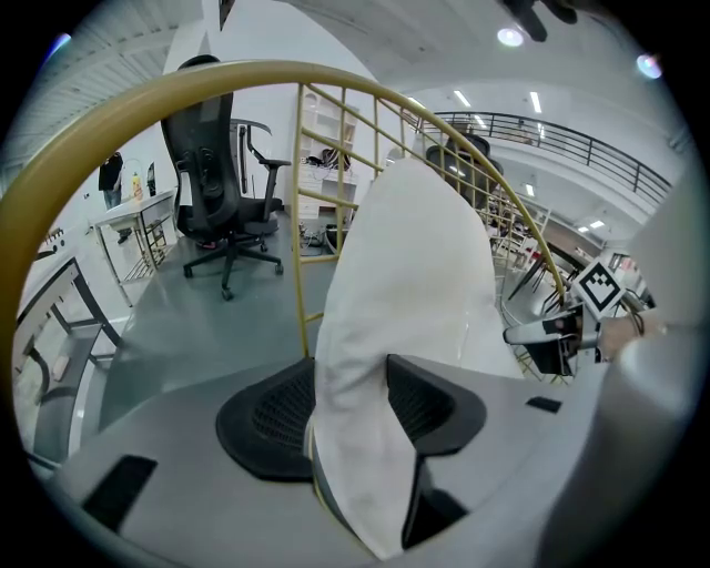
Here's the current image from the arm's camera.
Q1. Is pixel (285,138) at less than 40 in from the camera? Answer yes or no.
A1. No.

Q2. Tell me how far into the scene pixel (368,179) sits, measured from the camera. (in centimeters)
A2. 294.1 cm.

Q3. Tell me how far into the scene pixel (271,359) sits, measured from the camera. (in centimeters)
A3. 57.0 cm.

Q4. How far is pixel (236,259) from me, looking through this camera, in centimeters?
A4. 110.8 cm.

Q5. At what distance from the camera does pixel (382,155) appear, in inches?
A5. 109.7 in.

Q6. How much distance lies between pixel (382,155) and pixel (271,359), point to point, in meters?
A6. 3.599 m.

